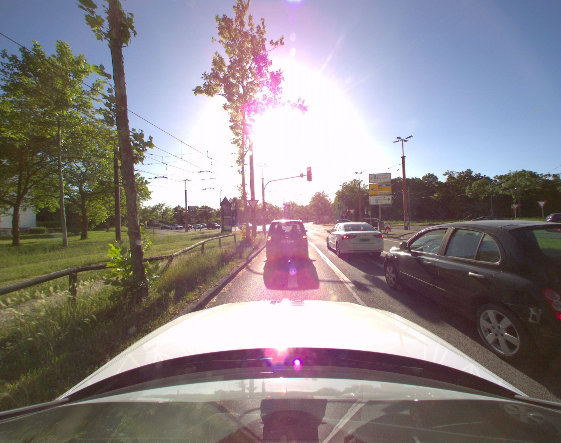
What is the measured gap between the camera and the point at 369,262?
7.64m

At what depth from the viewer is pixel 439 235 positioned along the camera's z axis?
3.46 metres

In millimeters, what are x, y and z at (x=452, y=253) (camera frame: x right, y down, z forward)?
(2650, 522, 3319)

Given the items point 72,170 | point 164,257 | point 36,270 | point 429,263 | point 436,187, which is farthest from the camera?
point 436,187

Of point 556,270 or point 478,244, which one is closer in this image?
point 556,270

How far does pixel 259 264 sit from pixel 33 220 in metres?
56.7

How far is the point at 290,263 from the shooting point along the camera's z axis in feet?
25.1

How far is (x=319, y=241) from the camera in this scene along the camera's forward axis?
16.1m

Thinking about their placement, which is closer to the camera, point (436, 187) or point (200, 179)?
point (200, 179)

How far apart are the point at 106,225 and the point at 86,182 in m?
22.8

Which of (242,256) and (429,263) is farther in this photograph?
(242,256)

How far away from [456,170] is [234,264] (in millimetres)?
77810

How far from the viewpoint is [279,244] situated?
8.14m

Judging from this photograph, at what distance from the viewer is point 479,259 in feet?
8.73

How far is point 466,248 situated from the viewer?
3212 millimetres

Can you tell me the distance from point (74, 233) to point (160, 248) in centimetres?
3664

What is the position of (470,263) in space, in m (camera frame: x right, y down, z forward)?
(2.44, 0.56, 2.76)

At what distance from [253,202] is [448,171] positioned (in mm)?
72119

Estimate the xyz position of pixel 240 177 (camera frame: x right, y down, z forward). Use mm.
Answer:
(-2641, -2569, 12608)

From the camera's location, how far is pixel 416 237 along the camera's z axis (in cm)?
413

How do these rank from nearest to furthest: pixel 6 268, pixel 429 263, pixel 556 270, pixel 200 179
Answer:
pixel 556 270 < pixel 429 263 < pixel 6 268 < pixel 200 179

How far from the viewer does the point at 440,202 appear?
63.0m

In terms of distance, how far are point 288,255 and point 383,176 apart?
1783cm
